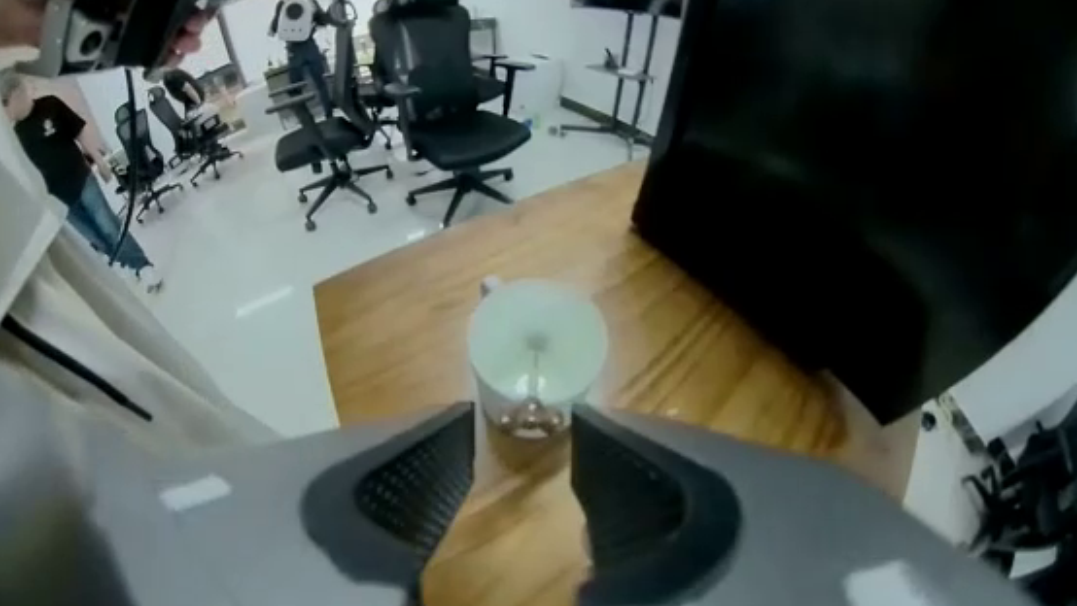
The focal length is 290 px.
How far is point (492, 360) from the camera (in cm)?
15.5
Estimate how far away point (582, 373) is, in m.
0.150
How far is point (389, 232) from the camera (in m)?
1.500
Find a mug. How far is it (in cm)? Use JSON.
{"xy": [537, 338], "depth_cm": 16.4}
